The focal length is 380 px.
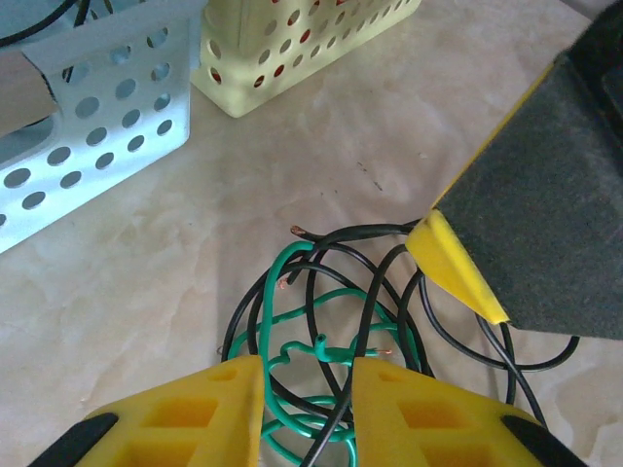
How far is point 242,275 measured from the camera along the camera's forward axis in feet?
0.557

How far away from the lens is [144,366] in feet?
0.476

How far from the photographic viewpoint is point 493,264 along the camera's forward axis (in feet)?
0.285

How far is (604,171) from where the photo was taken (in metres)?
0.066

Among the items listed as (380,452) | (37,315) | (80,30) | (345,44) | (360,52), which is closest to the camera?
(380,452)

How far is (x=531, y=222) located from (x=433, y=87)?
212mm

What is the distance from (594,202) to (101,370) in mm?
158

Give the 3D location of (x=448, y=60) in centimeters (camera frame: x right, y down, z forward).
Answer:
(10.4, -12.8, 27.7)

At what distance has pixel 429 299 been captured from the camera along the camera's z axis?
0.605ft

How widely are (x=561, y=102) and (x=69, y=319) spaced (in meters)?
0.167

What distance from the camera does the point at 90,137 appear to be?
13.8 cm

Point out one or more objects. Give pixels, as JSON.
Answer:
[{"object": "cables", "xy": [321, 353]}]

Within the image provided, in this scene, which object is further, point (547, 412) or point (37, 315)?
point (547, 412)

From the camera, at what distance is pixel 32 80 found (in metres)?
0.093

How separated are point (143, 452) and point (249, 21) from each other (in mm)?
152

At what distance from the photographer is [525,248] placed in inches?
3.17

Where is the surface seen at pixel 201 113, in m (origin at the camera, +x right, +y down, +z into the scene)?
(-0.056, -0.066, 0.205)

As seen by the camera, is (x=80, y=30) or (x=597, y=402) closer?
(x=80, y=30)
